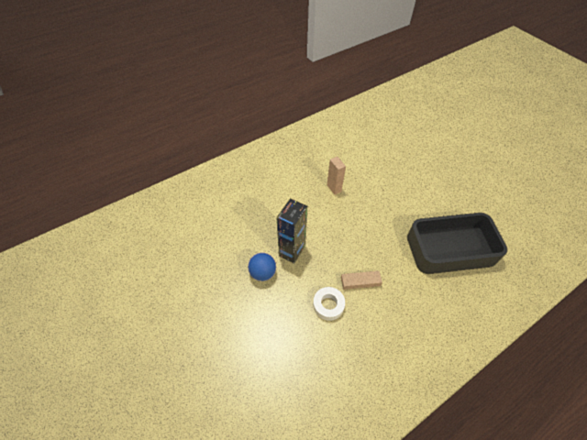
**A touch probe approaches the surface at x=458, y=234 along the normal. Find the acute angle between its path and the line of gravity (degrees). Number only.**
0

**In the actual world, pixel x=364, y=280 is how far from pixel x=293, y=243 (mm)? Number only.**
162

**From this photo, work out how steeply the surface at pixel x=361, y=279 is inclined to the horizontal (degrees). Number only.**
1

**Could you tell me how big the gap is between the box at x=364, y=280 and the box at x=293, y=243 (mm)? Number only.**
98

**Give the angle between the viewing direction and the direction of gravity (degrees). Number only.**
35

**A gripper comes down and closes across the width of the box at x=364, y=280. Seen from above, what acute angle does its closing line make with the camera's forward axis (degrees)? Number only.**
6

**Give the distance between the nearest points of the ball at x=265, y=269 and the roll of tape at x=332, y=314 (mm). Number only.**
90

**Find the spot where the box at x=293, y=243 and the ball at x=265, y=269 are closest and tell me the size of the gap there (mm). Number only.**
22

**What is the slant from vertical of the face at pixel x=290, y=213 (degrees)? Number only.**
90

